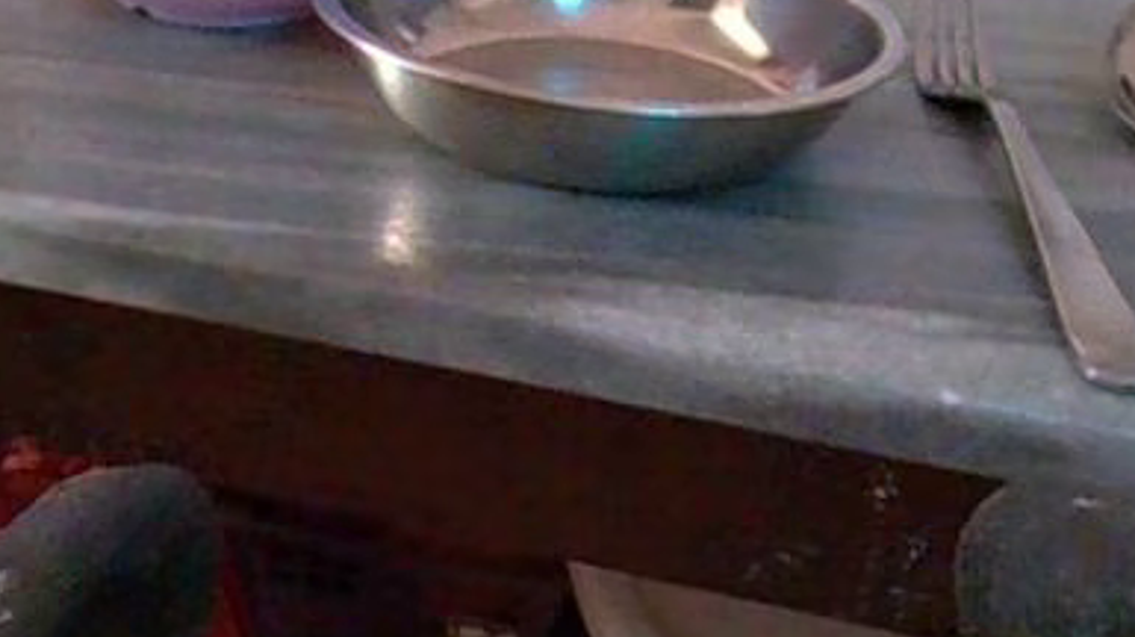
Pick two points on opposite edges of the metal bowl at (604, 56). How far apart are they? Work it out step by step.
Real span ≈ 12.0 cm
Edge pixels: (340, 33), (880, 82)
Apparent span = √((880 - 340)² + (82 - 33)²) = 542 px
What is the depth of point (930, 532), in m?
0.24
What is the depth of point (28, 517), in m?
0.08
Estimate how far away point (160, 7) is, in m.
0.33
